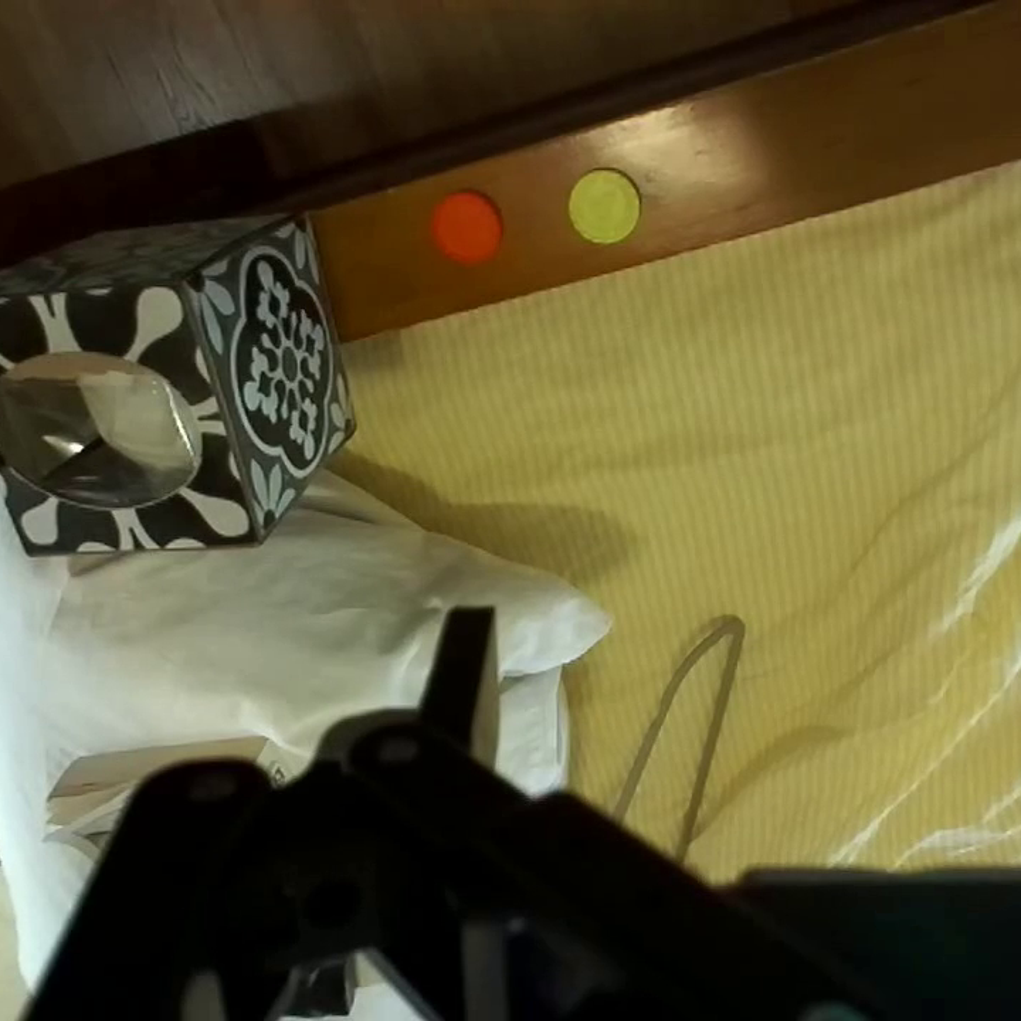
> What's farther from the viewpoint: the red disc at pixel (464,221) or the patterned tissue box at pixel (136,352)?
The farther one is the red disc.
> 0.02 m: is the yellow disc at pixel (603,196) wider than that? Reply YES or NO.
YES.
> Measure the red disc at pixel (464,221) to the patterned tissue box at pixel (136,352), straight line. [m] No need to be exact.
Somewhere around 0.18 m.
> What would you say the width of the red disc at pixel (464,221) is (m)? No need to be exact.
Best guess: 0.04 m.
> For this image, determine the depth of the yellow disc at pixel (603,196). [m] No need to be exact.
Its depth is about 0.50 m.
